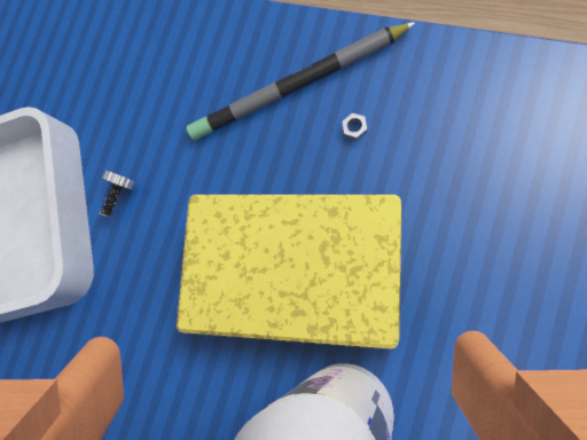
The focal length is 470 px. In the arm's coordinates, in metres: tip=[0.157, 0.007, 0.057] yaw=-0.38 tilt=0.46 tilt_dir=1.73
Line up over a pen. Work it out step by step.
Pen: pixel (297, 80)
Where the gripper would land: (339, 343)
Error right in the image ≈ -0.023 m
Error up in the image ≈ 0.148 m
Image right, in the arm's axes = (cos(yaw), sin(yaw)) = (cos(-0.38), sin(-0.38)) = (0.929, -0.371)
Image up, in the arm's axes = (-sin(yaw), cos(yaw)) = (0.371, 0.929)
Move = error right × image right + error up × image up = -0.023 × (0.929, -0.371) + 0.148 × (0.371, 0.929) = (0.034, 0.146) m
New position = tip + move = (0.157, 0.007) + (0.034, 0.146) = (0.191, 0.153) m
Length of the move = √(0.034² + 0.146²) = 0.150 m
Lined up before the move (within 0.02 m)? 0.150 ≥ 0.02, so no
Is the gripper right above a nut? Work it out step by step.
Nut: pixel (351, 120)
Where the gripper would land: (339, 343)
Error right in the image ≈ 0.007 m
Error up in the image ≈ 0.122 m
Image right, in the arm's axes = (cos(yaw), sin(yaw)) = (cos(-0.38), sin(-0.38)) = (0.929, -0.371)
Image up, in the arm's axes = (-sin(yaw), cos(yaw)) = (0.371, 0.929)
Move = error right × image right + error up × image up = 0.007 × (0.929, -0.371) + 0.122 × (0.371, 0.929) = (0.052, 0.111) m
New position = tip + move = (0.157, 0.007) + (0.052, 0.111) = (0.209, 0.118) m
Length of the move = √(0.052² + 0.111²) = 0.123 m
Lined up (within 0.02 m)? 0.123 ≥ 0.02, so no
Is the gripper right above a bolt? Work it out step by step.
Bolt: pixel (115, 190)
Where the gripper would land: (339, 343)
Error right in the image ≈ -0.138 m
Error up in the image ≈ 0.089 m
Image right, in the arm's axes = (cos(yaw), sin(yaw)) = (cos(-0.38), sin(-0.38)) = (0.929, -0.371)
Image up, in the arm's axes = (-sin(yaw), cos(yaw)) = (0.371, 0.929)
Move = error right × image right + error up × image up = -0.138 × (0.929, -0.371) + 0.089 × (0.371, 0.929) = (-0.095, 0.134) m
New position = tip + move = (0.157, 0.007) + (-0.095, 0.134) = (0.062, 0.141) m
Length of the move = √((-0.095)² + 0.134²) = 0.164 m
Lined up (within 0.02 m)? 0.164 ≥ 0.02, so no
